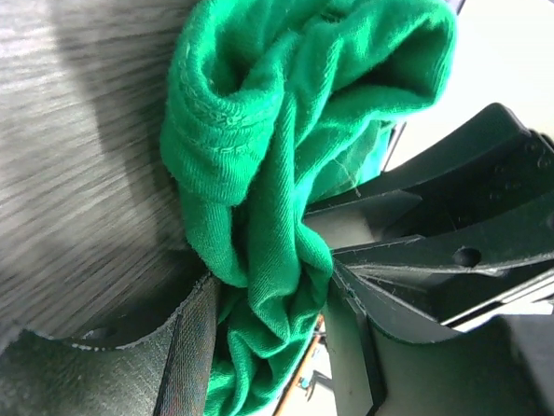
The depth at the surface at x=202, y=281 is 11.1 centimeters.
As the crow flies, the surface at x=387, y=302 to the surface at x=377, y=112 is 4.8 centimeters.
From the viewpoint of this photo, the surface at x=387, y=302 is 9.2 centimeters away.
By my estimate, the surface at x=279, y=155 is 9.0 centimeters from the camera.
The distance from the camera to the surface at x=248, y=235 is 10.5 centimeters.
